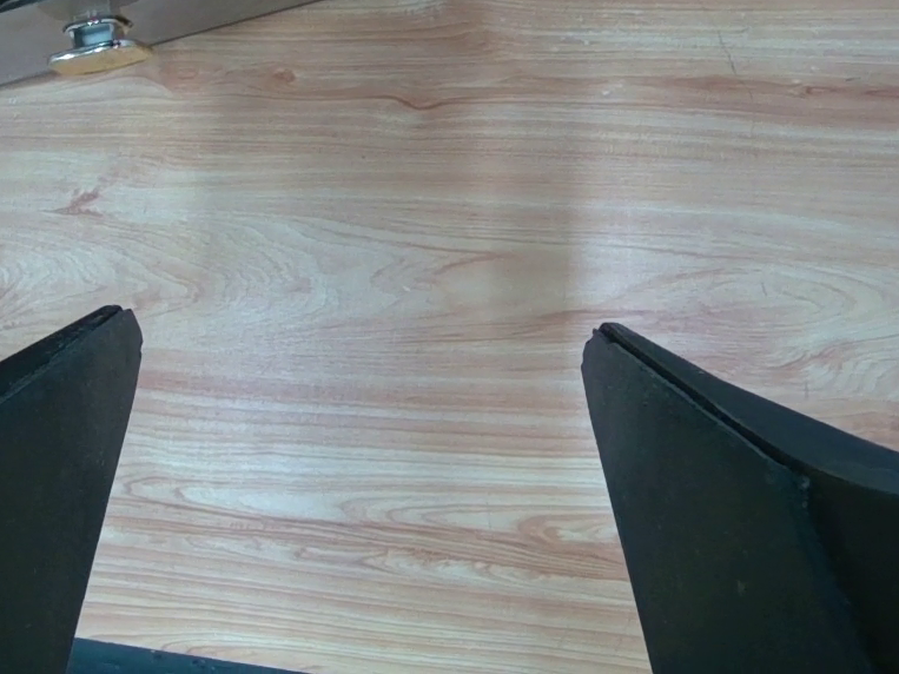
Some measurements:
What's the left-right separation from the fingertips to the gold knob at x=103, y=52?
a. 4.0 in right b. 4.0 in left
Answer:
b
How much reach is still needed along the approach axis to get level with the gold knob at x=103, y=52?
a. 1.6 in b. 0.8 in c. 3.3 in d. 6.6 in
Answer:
d
